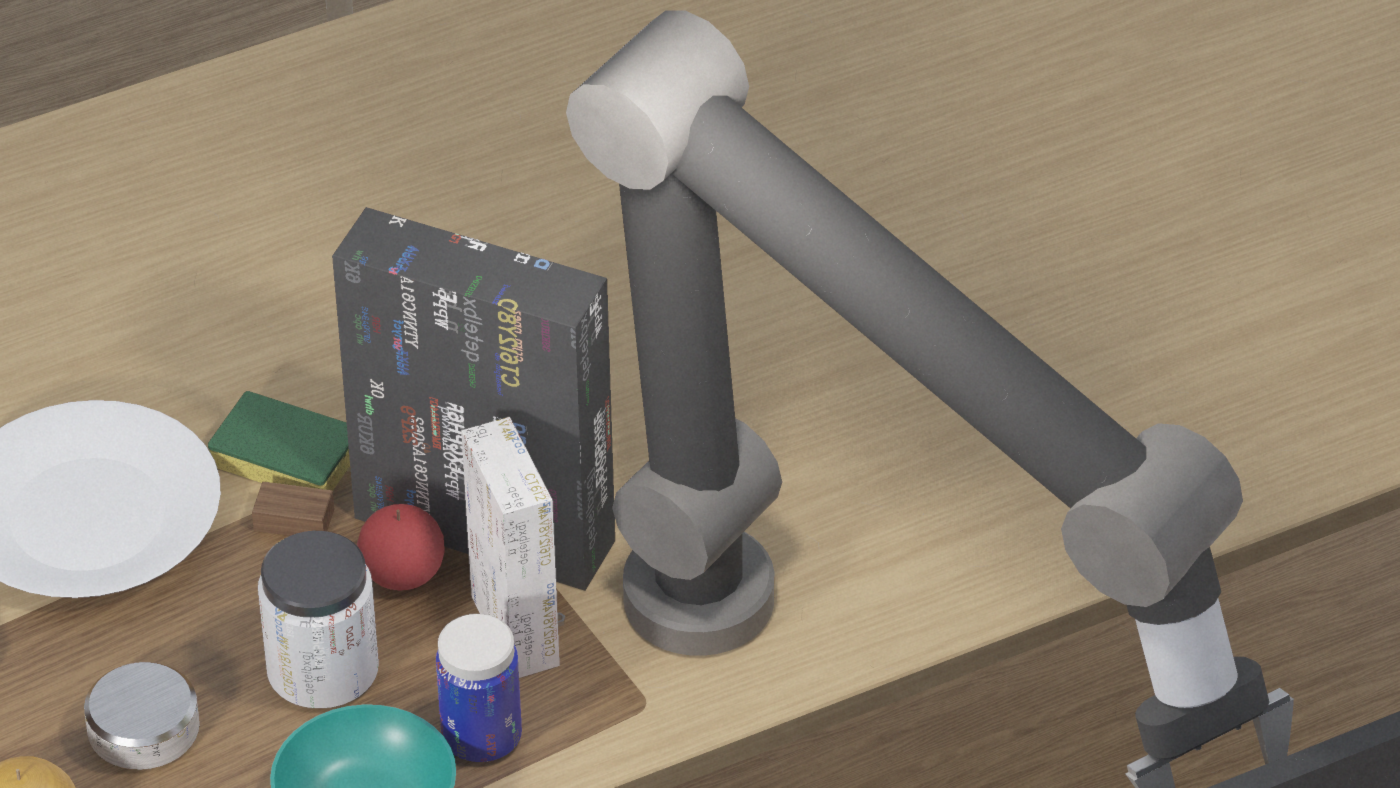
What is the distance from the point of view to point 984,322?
3.47 metres

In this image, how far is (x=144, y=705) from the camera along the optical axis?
374.3 cm

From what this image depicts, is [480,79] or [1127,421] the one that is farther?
[480,79]

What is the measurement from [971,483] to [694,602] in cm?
27.5

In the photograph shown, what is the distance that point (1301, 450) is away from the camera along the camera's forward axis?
3968 millimetres

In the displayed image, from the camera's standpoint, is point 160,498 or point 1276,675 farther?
point 1276,675

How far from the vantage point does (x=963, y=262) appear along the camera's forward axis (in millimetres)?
4123

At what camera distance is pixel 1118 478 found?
3.45m

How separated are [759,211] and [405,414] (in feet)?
1.50

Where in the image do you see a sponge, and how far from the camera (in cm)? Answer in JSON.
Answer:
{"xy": [281, 444], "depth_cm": 394.6}

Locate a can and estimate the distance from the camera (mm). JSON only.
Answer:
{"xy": [141, 715], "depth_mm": 3736}

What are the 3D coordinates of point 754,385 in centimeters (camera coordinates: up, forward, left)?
(0.7, 402.5, -4.4)

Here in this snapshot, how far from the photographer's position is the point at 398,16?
171.17 inches

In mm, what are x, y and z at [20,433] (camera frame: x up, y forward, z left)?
(-32, 3967, 544)

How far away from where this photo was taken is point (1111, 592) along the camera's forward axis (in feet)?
11.43

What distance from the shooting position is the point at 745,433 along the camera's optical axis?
375.9cm

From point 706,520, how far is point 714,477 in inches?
1.29

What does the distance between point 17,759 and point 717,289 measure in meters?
0.62
